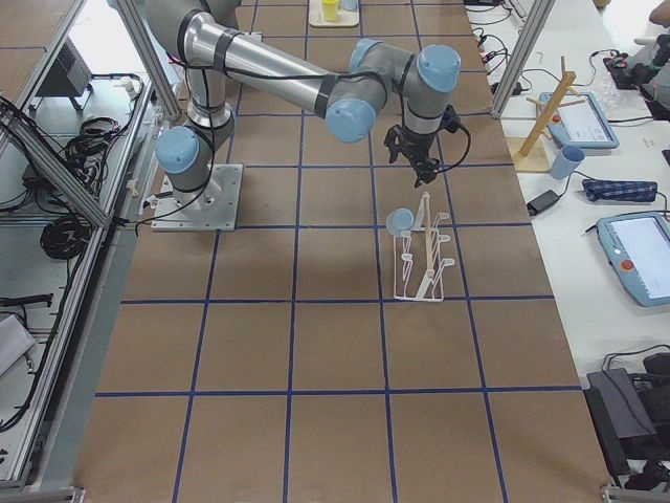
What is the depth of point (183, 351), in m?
0.998
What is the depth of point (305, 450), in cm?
88.5
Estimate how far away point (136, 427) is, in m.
0.910
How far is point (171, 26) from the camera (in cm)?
66.5
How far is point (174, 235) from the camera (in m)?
1.164
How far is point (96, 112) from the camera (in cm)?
234.9
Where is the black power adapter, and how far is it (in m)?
(551, 196), 1.304 m
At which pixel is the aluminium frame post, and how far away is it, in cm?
(537, 20), 110.0 cm
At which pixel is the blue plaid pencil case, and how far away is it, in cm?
(598, 191), 130.2 cm
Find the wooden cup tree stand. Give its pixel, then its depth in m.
(535, 154), 1.400 m
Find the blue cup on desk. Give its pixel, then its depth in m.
(568, 157), 1.296 m
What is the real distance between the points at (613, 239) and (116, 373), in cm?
146.6
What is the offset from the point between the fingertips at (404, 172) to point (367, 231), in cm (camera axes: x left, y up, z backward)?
7.1, -13.6, -22.1
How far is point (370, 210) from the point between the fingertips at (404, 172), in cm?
27.3
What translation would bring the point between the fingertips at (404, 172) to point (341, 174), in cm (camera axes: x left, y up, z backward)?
14.9, 5.5, -33.0
